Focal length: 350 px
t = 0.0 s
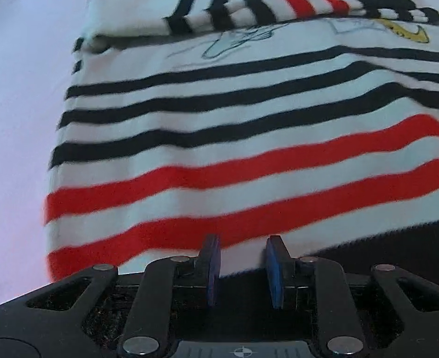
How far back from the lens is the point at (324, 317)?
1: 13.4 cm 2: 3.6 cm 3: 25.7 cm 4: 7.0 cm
4
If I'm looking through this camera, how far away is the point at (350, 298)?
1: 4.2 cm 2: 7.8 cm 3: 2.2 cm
2
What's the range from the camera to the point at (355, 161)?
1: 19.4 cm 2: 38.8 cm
1
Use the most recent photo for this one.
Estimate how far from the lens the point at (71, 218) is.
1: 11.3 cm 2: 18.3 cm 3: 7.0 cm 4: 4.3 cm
2
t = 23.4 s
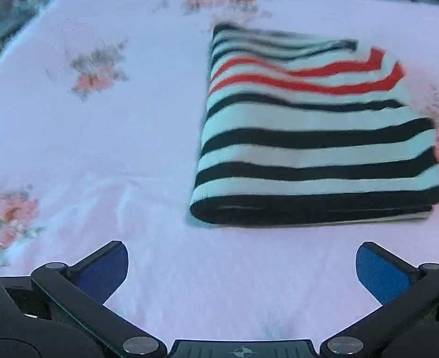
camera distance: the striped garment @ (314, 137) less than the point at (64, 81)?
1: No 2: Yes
2
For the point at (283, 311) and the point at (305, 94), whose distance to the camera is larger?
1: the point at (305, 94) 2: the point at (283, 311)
1
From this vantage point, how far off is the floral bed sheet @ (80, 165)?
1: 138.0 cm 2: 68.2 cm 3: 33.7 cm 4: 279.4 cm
3
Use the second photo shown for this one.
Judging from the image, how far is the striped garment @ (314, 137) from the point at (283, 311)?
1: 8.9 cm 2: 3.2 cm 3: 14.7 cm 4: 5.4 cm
3
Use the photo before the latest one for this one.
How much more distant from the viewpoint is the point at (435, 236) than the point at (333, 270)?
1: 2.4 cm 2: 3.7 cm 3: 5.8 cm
3
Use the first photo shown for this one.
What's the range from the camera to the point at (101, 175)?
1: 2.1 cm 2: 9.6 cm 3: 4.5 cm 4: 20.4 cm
4
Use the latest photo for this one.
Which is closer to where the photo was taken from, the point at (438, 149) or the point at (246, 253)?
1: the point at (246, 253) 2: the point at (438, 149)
1
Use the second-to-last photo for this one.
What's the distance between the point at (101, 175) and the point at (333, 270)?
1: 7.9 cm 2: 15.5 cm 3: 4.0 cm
2
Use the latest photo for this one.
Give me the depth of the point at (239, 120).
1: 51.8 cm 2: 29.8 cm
2
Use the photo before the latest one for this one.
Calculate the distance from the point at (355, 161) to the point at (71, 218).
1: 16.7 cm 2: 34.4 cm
1
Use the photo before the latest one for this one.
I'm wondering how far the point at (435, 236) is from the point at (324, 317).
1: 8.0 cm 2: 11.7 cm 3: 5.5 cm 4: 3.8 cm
2
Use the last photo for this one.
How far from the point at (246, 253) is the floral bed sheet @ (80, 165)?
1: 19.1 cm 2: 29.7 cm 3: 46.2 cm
1
